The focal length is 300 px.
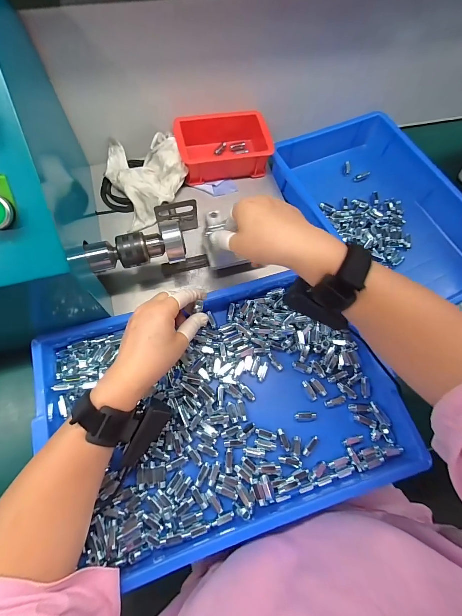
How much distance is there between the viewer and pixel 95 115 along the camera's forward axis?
44.8cm

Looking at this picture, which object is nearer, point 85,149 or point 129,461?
point 129,461

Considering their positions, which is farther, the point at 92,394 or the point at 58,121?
the point at 58,121

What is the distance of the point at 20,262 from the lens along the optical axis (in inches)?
10.68

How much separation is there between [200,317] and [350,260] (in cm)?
18.3

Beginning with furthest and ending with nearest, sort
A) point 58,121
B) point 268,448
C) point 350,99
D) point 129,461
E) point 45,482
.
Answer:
point 350,99 → point 58,121 → point 268,448 → point 129,461 → point 45,482

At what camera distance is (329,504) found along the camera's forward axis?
350mm

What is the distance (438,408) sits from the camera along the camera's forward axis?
28.0 cm

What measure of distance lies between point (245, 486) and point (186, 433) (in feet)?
0.31

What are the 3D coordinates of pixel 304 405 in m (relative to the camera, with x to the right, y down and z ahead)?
(0.099, 0.132, 0.401)

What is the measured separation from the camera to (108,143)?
0.49m

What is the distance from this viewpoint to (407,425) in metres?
0.36

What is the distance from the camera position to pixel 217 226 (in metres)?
0.39

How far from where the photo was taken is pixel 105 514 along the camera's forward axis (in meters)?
0.34

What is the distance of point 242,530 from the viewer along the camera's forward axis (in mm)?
338

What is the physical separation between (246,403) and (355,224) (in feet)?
1.12

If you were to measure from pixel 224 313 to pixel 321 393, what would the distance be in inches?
6.90

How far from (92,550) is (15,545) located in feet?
0.34

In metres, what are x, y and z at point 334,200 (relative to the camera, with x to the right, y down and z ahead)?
(0.189, -0.195, 0.541)

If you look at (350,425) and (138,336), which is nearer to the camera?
(138,336)

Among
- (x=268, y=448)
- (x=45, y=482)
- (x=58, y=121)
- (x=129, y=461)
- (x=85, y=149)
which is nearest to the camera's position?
(x=45, y=482)

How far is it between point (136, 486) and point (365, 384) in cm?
32.0

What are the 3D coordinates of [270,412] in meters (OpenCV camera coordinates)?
(0.053, 0.141, 0.400)
